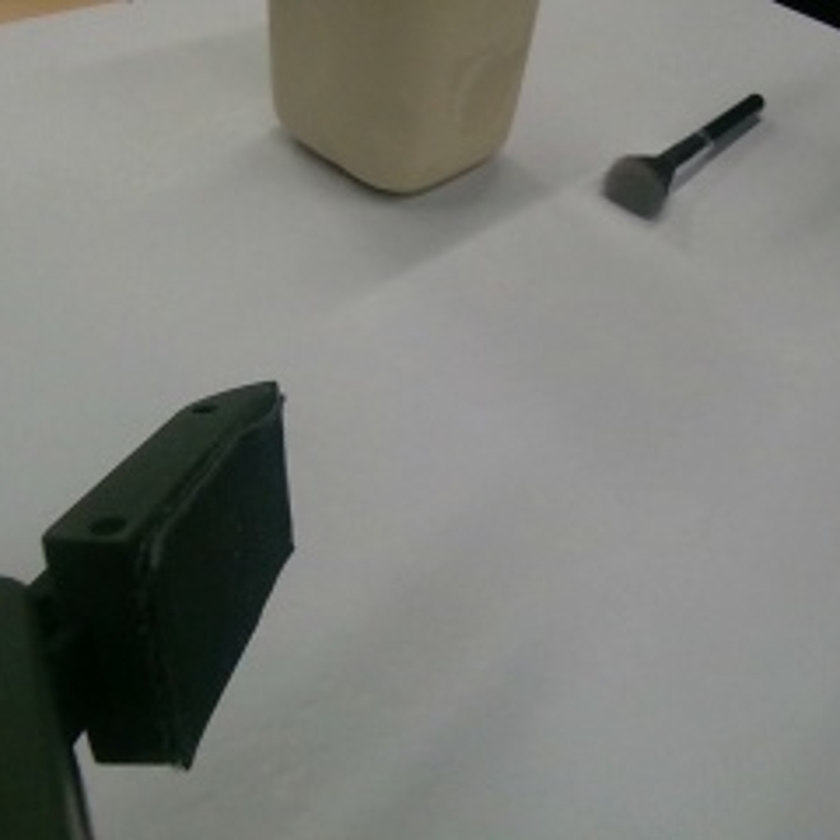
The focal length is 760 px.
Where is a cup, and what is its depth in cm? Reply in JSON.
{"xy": [404, 82], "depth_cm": 25.9}
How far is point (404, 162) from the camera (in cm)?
28.3
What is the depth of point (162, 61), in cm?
34.0
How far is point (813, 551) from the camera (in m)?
0.226
